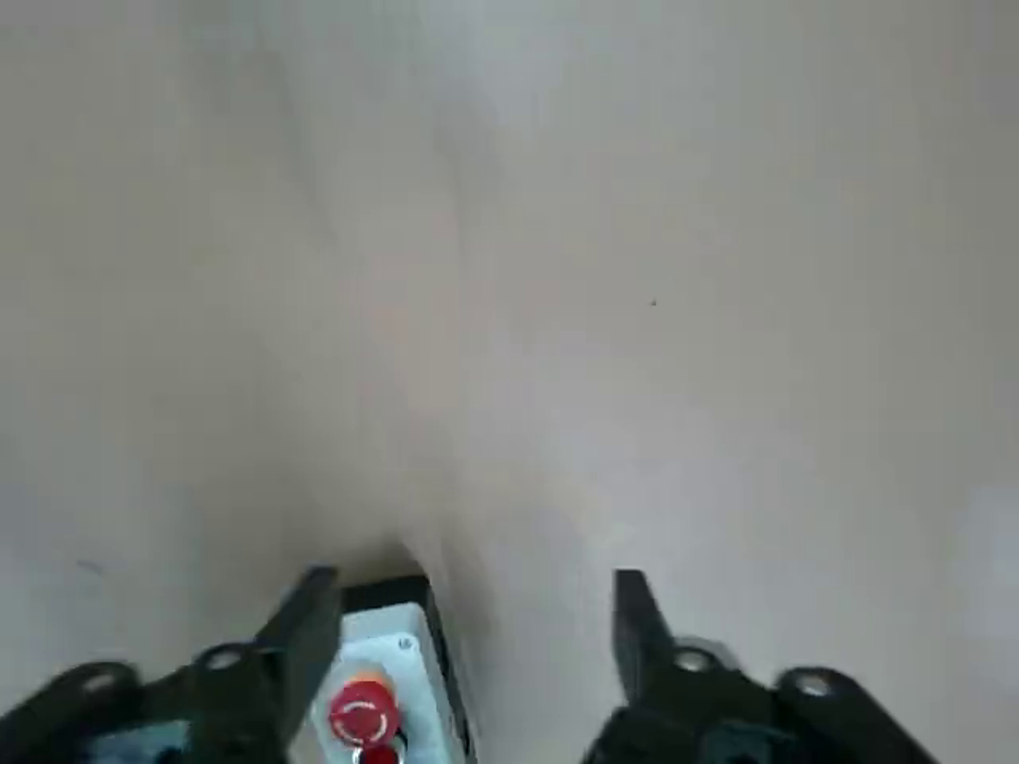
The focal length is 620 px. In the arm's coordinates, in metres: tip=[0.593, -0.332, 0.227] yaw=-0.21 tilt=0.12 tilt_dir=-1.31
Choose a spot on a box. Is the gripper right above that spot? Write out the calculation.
Box: pixel (395, 675)
Going straight down, the gripper lands at: (484, 388)
Gap right in the image ~ -0.054 m
Gap up in the image ~ -0.150 m
Image right, in the arm's axes = (cos(yaw), sin(yaw)) = (cos(-0.21), sin(-0.21)) = (0.978, -0.208)
Image up, in the arm's axes = (-sin(yaw), cos(yaw)) = (0.208, 0.978)
Move = gap right * image right + gap up * image up = -0.054 * (0.978, -0.208) + (-0.150) * (0.208, 0.978) = (-0.084, -0.135) m
Target = tip + move = (0.593, -0.332) + (-0.084, -0.135) = (0.509, -0.467) m
Distance to move = sqrt((-0.084)**2 + (-0.135)**2) = 0.159 m
Lined up (within 0.02 m)? 0.159 >= 0.02, so no
